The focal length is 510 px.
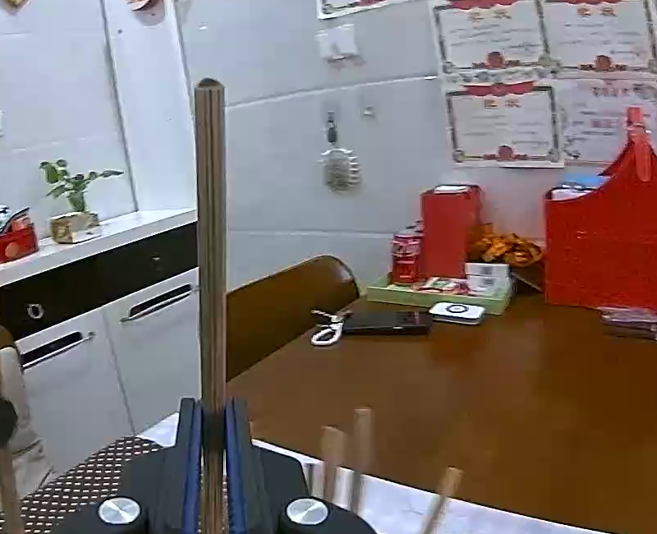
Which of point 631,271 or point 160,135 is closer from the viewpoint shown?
point 631,271

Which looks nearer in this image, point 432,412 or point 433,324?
point 432,412

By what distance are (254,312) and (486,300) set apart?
44.6 cm

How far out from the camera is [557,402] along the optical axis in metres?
0.621

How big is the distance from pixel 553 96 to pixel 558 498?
866 mm

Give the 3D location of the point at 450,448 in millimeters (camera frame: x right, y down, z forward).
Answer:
(150, 206, 557)

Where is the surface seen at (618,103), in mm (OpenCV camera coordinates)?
(650, -347, 932)

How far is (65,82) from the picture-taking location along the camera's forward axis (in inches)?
58.76

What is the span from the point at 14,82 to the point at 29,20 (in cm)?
23.7

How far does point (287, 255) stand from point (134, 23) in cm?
97.5

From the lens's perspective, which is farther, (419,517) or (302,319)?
(302,319)

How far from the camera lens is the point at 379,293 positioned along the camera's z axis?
1.060 meters

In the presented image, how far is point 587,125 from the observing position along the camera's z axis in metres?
0.987

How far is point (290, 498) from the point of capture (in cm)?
8.6

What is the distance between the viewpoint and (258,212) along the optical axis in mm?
1546

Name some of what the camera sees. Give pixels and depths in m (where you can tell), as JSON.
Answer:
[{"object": "darker chopstick", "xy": [209, 239]}, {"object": "brown dining table", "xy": [538, 402], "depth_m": 0.626}, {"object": "red basket", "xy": [635, 247], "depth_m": 0.827}]

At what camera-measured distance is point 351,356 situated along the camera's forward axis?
0.822 metres

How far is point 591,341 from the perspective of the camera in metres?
0.773
